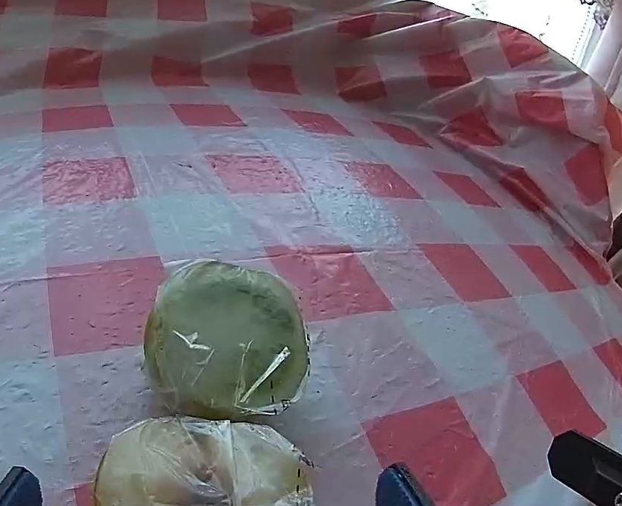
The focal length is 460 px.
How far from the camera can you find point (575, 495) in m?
0.18

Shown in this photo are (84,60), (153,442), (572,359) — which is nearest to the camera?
(153,442)

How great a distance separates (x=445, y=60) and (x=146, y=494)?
1.914 ft

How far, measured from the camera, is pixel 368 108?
55.7 cm

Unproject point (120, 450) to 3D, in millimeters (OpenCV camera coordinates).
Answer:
(-53, 55, 112)

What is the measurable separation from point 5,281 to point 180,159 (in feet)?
0.52

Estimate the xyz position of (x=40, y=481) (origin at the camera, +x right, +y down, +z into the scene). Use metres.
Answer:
(-0.087, 0.073, 0.118)

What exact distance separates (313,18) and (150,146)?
35.3 centimetres

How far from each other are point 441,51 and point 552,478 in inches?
20.16

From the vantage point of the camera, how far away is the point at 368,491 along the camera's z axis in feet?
0.51

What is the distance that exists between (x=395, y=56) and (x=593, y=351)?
42.3 centimetres

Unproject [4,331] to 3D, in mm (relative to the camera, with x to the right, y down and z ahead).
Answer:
(-126, 28, 159)

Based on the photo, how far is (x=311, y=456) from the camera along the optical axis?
0.528ft

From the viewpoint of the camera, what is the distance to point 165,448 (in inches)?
4.52

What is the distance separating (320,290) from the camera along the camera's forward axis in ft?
0.79

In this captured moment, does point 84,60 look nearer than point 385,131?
Yes

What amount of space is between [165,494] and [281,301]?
8.7 cm

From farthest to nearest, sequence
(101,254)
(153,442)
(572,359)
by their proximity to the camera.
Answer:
1. (572,359)
2. (101,254)
3. (153,442)

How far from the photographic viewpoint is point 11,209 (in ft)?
0.72

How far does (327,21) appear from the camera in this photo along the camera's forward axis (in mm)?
557

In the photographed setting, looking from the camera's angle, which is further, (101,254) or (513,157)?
(513,157)

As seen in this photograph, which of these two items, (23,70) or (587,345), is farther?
(23,70)

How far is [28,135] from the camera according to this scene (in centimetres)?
29.5
